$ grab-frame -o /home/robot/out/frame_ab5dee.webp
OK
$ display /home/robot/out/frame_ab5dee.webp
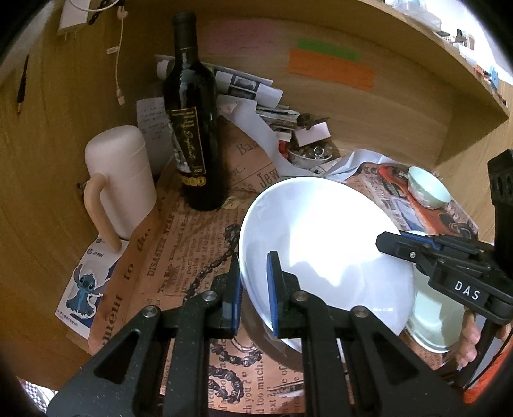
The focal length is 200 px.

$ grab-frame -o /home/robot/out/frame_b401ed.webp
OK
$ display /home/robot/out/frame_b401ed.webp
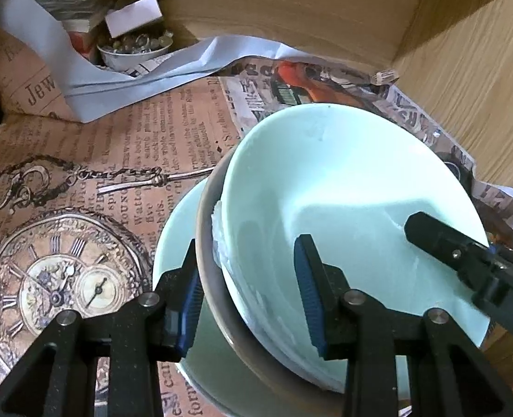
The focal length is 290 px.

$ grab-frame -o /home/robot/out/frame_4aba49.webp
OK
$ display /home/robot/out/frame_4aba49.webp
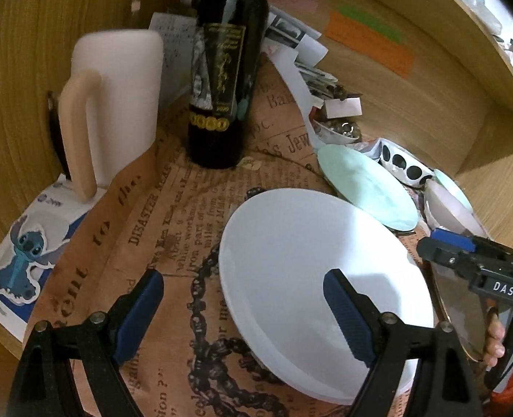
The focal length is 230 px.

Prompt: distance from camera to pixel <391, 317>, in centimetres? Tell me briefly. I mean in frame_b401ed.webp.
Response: 7.6 cm, roughly.

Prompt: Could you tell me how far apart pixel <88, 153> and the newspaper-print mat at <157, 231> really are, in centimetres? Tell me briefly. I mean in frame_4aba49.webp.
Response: Close to 8.5 cm.

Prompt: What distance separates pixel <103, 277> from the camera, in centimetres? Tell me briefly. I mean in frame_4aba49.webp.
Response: Pixel <103, 277> sits about 12.7 cm away.

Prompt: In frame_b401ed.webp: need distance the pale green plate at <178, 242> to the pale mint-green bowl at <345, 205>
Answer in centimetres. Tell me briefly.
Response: I'd say 9.8 cm.

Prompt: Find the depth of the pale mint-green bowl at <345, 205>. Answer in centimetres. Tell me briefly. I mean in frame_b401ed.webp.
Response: That's 16.5 cm.

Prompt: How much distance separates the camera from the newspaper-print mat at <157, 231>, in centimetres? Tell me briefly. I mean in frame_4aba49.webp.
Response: Depth: 17.4 cm.

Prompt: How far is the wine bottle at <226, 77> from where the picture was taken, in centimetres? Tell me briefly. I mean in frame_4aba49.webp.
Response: Close to 18.4 cm.

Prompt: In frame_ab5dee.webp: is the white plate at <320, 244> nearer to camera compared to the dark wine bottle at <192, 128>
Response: yes

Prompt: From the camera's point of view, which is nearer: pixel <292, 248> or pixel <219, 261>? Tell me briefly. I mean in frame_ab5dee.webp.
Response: The nearer one is pixel <292, 248>.

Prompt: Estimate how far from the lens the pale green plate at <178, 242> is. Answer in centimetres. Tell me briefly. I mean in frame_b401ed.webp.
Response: About 15.0 cm from the camera.

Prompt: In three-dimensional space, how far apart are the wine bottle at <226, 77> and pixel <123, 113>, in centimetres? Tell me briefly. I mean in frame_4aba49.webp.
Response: My estimate is 10.0 cm.

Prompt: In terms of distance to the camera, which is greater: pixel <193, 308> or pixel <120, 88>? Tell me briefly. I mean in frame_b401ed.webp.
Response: Farther: pixel <120, 88>

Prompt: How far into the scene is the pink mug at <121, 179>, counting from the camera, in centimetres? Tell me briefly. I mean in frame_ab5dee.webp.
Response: It's about 18.0 cm away.

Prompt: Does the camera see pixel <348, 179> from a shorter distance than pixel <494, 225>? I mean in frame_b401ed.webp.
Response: yes

